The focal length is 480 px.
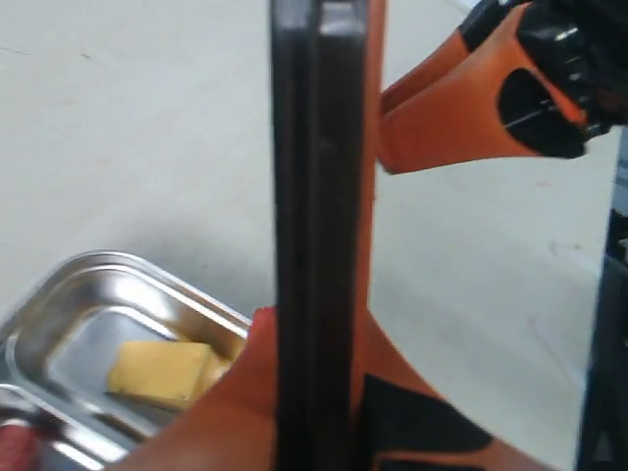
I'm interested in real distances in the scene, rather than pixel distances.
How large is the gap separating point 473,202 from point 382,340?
437 mm

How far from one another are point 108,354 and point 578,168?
552 mm

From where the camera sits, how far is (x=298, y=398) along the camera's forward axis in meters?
0.069

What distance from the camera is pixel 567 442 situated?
0.385 m

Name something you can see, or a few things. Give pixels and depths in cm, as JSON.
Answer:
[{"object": "cheese", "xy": [162, 371], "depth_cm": 29.8}]

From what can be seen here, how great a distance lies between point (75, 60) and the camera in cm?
44.3

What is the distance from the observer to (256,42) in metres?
0.535

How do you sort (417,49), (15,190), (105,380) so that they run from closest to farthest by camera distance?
(105,380), (15,190), (417,49)

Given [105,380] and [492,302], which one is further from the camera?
[492,302]

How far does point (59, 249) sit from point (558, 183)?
1.696 ft

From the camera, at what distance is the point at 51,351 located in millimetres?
303

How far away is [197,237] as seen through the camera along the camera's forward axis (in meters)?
0.384

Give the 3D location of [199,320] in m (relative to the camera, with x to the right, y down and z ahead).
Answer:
(-0.072, 0.068, 0.310)

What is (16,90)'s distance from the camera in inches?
16.01

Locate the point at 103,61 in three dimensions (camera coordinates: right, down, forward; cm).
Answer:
(-19.4, -14.2, 45.3)

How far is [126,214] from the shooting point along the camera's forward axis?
0.376 meters

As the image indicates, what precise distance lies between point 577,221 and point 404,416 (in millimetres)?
544

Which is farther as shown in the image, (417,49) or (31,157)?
(417,49)
